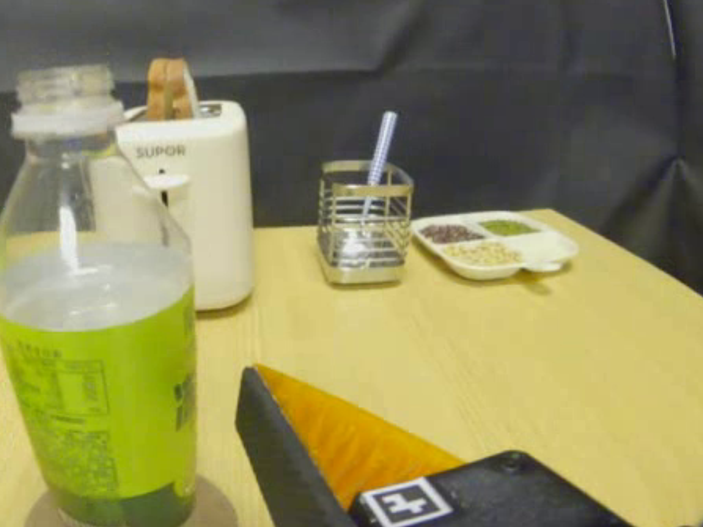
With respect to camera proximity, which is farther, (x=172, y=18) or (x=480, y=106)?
(x=480, y=106)

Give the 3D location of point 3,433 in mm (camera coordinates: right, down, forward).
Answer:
(-179, 122, 224)

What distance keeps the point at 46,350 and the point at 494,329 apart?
0.358m

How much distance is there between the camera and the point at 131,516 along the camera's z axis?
6.13 inches

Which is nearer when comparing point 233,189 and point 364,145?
point 233,189

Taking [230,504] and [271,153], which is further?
[271,153]

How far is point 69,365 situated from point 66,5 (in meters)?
0.642

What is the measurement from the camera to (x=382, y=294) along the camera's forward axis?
456mm

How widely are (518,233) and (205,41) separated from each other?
0.484 metres

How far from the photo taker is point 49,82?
0.112 m

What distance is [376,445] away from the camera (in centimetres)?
12.2

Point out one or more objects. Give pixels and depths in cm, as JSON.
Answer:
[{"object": "counter", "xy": [515, 357], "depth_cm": 36.8}, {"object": "bottle", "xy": [95, 310], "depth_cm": 11.7}]

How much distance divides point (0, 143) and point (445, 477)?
0.707 meters

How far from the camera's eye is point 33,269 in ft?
0.369

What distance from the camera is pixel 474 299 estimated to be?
1.493 ft

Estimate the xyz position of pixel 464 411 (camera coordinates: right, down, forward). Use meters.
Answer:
(0.083, 0.108, 0.310)

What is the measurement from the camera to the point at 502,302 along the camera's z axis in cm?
45.1

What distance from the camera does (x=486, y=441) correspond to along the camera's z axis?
28.3cm
